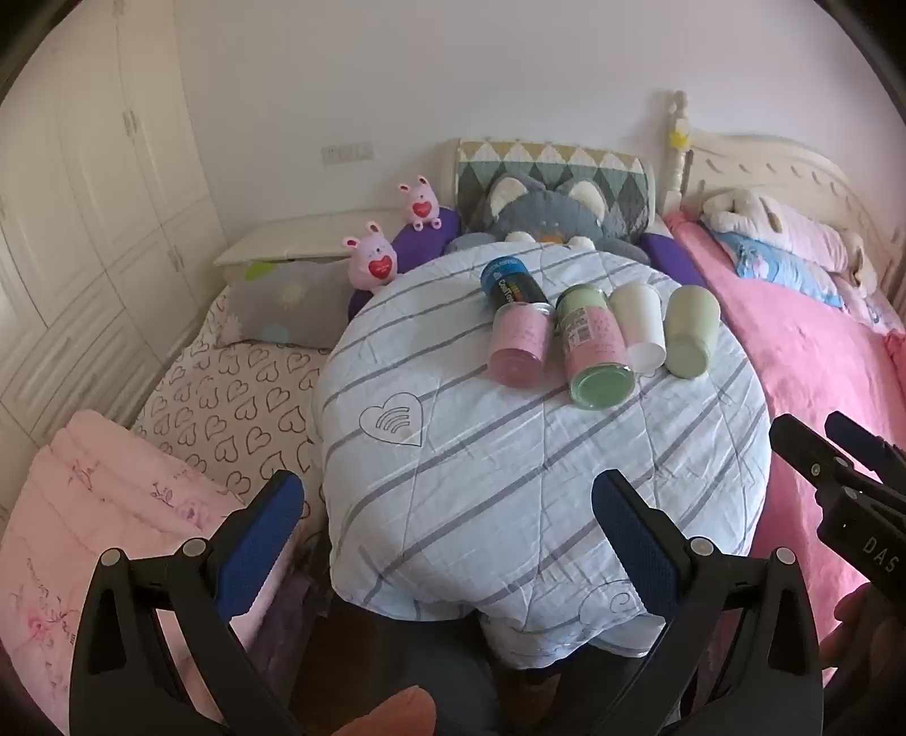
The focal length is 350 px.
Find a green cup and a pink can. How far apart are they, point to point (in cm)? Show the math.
Green cup: pixel (693, 310), depth: about 33.2 cm
Pink can: pixel (524, 328), depth: about 33.8 cm
Offset across the image: about 21.7 cm
Depth offset = 33.8 - 33.2 = 0.6 cm
Total distance = sqrt(offset across the image^2 + depth offset^2) = sqrt(21.7^2 + 0.6^2) = 21.7 cm
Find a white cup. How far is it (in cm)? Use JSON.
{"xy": [633, 302], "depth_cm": 35.0}
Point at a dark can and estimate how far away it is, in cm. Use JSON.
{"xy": [508, 282], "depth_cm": 39.3}
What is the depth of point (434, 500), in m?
0.28
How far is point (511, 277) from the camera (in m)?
0.40
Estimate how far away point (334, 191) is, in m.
1.39
